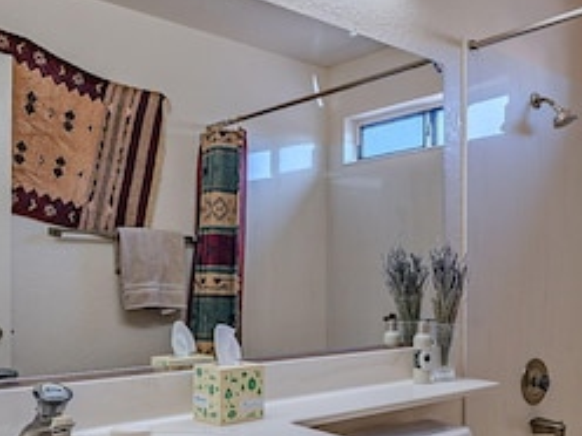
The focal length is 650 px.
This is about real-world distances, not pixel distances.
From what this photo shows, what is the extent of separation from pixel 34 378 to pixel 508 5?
1.91 m

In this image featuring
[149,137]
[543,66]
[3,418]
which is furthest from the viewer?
[543,66]

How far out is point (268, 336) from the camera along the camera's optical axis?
1766mm

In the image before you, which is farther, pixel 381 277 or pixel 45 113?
pixel 381 277

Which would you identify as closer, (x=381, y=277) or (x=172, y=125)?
(x=172, y=125)

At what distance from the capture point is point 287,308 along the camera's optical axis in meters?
1.81

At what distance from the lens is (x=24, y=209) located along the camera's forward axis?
4.94 feet

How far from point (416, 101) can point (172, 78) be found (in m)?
0.78

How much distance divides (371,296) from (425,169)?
18.0 inches

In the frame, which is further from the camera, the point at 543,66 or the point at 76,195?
the point at 543,66

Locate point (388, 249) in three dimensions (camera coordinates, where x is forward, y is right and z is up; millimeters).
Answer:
(2004, 309, -99)

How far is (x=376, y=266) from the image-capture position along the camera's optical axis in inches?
78.2

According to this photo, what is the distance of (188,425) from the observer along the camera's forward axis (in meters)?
1.48

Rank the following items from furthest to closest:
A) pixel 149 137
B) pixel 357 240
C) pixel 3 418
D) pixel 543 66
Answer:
1. pixel 543 66
2. pixel 357 240
3. pixel 149 137
4. pixel 3 418

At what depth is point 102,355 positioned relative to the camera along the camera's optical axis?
1.54 m

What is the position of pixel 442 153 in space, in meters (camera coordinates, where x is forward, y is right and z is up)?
(2.13, 0.51, 0.21)

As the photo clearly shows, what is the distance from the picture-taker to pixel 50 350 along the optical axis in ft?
4.89

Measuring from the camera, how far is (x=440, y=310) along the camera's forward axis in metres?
1.97

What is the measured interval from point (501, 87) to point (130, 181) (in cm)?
133

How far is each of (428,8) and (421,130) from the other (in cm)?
39

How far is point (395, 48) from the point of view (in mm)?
2029

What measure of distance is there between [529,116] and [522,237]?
466 millimetres

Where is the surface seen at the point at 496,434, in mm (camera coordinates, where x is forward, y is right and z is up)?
(2156, 719, -768)
